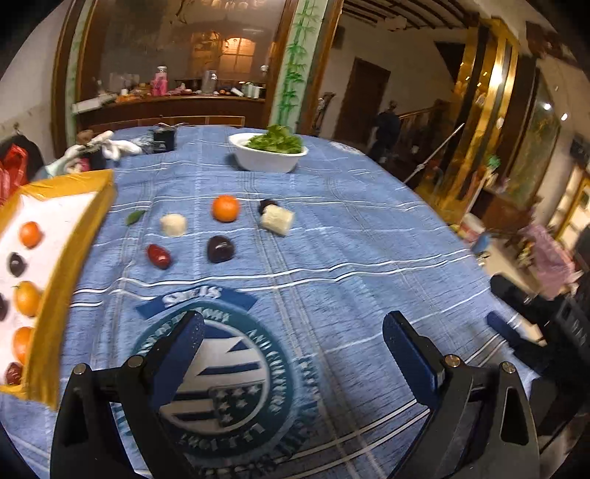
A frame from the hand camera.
Given the location of the dark plum near 220,249, what camera-frame translation (left/right, up/down, forward/back) would bring the small green leaf near 135,217 to it?
[A] left by 0.130 m, up by 0.039 m, back by 0.026 m
[B] right by 0.130 m, up by 0.039 m, back by 0.026 m
[C] right by 0.130 m, down by 0.039 m, back by 0.026 m
[D] left by 0.130 m, down by 0.039 m, back by 0.026 m
[C] right by 0.130 m, down by 0.039 m, back by 0.026 m
Work out the camera-relative left/right, up/down and forward/back move that takes the small green leaf near 135,217 to the spot where the red date-looking fruit near 159,256 is.
[A] right by 0.075 m, up by 0.046 m, back by 0.049 m
[B] left by 0.075 m, down by 0.046 m, back by 0.049 m
[C] right by 0.075 m, down by 0.046 m, back by 0.049 m
[D] left by 0.075 m, up by 0.046 m, back by 0.049 m
[C] right by 0.075 m, down by 0.046 m, back by 0.049 m
The round printed emblem is where the red date-looking fruit near 159,256 needs to go. Does it have to move closer to the camera or farther from the camera?
[A] farther
[B] closer
[B] closer
Robot gripper fingers open to 0.06 m: is the dark plum narrow enough to fit between them?
[A] No
[B] Yes
[B] Yes
Image-space vertical direction needed to move the round printed emblem onto the red date-looking fruit near 159,256: up or down?
[A] up
[B] down
[A] up
